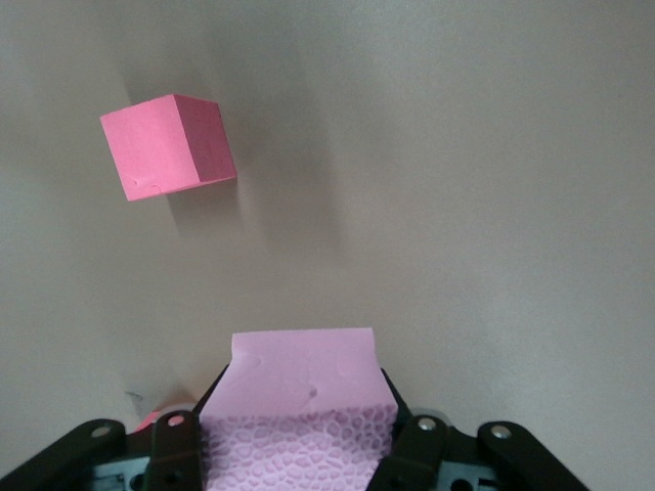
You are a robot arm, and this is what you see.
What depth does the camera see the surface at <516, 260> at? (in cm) 29.2 cm.
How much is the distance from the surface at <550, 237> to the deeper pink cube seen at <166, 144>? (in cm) 27.4 cm.
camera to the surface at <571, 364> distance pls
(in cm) 30.1 cm.
